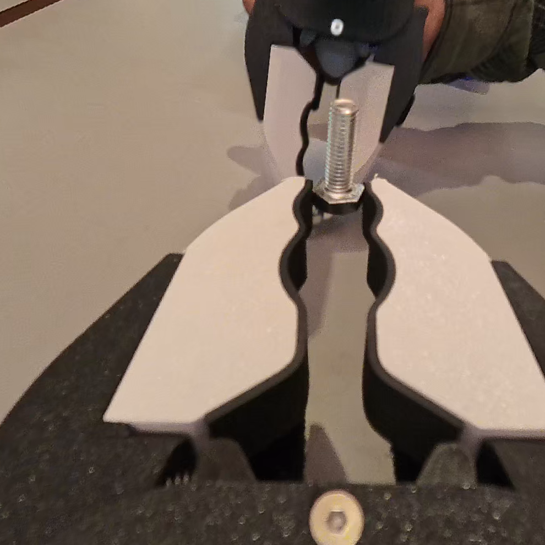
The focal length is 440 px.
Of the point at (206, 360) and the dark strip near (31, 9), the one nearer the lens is the point at (206, 360).
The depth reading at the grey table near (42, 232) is 25.8 centimeters.
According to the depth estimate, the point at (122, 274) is 24.5 centimeters from the camera.
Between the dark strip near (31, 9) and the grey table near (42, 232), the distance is 30.2 centimeters.
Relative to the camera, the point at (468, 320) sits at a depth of 7.7 centimeters.
